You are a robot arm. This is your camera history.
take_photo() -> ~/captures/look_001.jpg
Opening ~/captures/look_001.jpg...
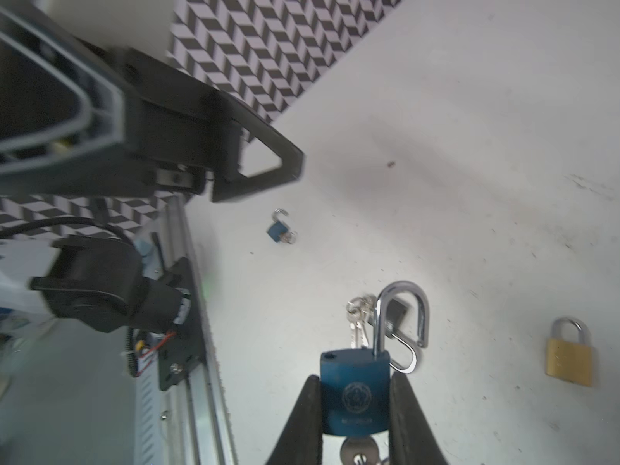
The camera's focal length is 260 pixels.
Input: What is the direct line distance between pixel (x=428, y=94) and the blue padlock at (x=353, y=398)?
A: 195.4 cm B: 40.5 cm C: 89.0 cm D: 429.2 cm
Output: B
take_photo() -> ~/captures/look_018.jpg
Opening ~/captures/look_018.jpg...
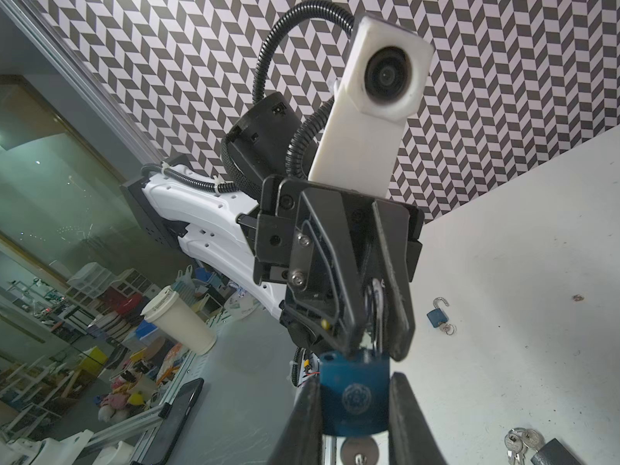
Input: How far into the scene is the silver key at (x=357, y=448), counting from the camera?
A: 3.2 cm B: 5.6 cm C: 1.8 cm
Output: B
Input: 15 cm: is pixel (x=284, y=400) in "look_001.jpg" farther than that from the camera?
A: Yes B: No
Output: A
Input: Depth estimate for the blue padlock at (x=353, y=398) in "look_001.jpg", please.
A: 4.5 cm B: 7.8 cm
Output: B
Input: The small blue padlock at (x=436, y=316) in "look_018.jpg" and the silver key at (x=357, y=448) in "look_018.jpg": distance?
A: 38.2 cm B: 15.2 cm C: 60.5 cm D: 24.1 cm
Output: A
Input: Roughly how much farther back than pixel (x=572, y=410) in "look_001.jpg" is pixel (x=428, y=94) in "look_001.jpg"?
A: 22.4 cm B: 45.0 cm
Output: A
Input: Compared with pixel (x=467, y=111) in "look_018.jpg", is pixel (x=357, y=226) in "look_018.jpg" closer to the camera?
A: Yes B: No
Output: A
